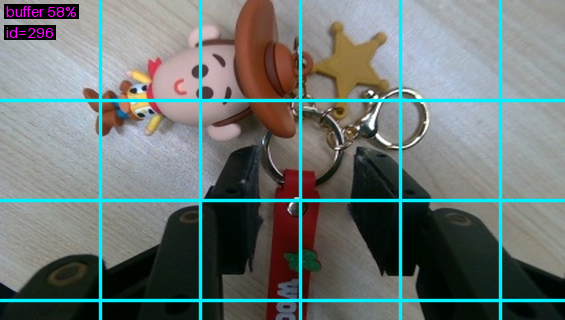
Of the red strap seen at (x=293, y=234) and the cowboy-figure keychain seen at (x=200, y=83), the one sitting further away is the red strap.
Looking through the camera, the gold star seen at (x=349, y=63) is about 10.5 cm away.
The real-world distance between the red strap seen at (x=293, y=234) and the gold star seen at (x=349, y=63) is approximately 6.7 cm.
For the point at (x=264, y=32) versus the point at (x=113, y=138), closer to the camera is the point at (x=264, y=32).
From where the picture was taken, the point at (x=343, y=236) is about 11.9 cm away.
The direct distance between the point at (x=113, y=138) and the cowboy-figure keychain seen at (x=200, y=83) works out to 4.5 cm.
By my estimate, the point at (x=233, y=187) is 7.2 cm from the camera.
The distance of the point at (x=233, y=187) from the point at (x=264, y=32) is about 3.9 cm.
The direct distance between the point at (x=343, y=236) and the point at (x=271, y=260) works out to 3.1 cm.
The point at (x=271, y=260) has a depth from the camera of 11.3 cm.
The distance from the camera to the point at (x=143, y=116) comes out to 10.3 cm.
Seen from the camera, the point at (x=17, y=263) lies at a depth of 11.8 cm.
